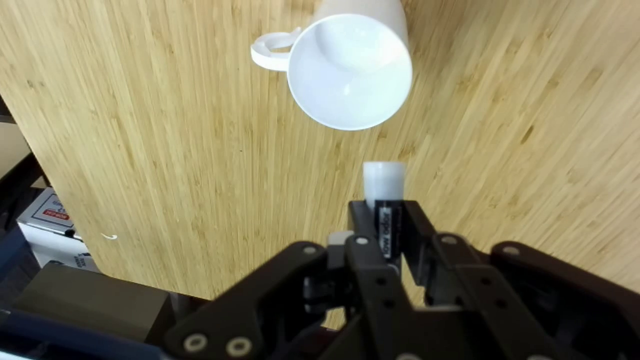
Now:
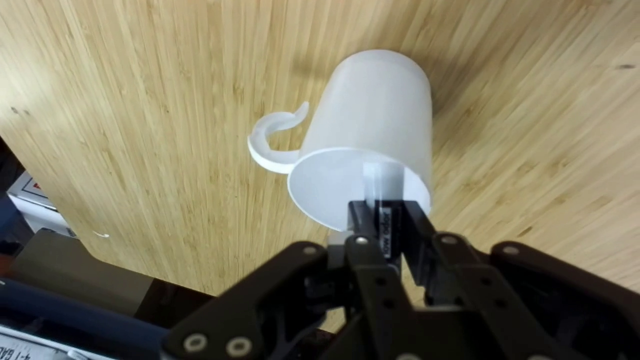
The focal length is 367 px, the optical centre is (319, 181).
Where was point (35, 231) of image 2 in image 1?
[42, 265]
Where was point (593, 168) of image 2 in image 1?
[578, 38]
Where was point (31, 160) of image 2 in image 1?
[43, 146]
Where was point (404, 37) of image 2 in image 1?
out of view
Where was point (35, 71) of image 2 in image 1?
[51, 30]
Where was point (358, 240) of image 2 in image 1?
on the gripper
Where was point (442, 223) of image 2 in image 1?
[445, 143]
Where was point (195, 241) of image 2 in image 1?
[203, 225]
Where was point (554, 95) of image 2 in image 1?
out of view
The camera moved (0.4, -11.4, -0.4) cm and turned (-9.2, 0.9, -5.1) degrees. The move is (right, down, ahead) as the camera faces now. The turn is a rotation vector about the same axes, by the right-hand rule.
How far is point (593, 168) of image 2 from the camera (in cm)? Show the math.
Same point in image 1: (578, 38)
Lens distortion: small
Corrected for the turn = (578, 38) rotated by (9.2, -0.9, 5.1) degrees = (603, -7)
Disparity in y = -7 - 168 = -175 px
Pixels from centre = -7 - 181 = -188 px
Depth = (focal length × move down - pixels from centre × move ahead) / disparity = (367 × (-11.4) - (-188) × (-0.4)) / (-175) = (-4183.8 - 75.2) / (-175) = -4259 / (-175) = 24.3 cm
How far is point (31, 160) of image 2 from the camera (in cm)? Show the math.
Same point in image 1: (43, 146)
Lens distortion: small
Corrected for the turn = (43, 146) rotated by (9.2, -0.9, 5.1) degrees = (31, 58)
Disparity in y = 58 - 160 = -102 px
Pixels from centre = 58 - 181 = -123 px
Depth = (focal length × move down - pixels from centre × move ahead) / disparity = (367 × (-11.4) - (-123) × (-0.4)) / (-102) = (-4183.8 - 49.2) / (-102) = -4233 / (-102) = 41.5 cm
